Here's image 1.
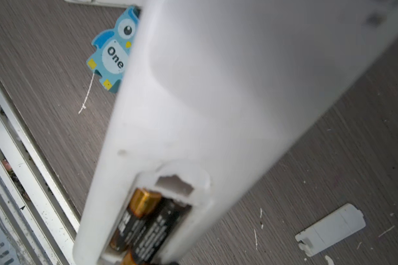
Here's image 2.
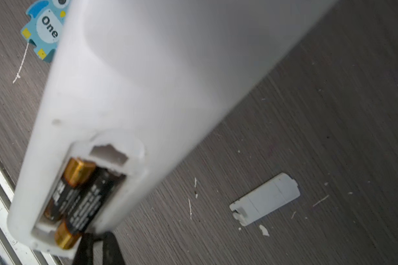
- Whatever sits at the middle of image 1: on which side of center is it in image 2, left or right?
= left
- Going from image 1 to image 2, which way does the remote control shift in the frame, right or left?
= left
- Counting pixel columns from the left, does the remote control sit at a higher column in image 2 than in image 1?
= no
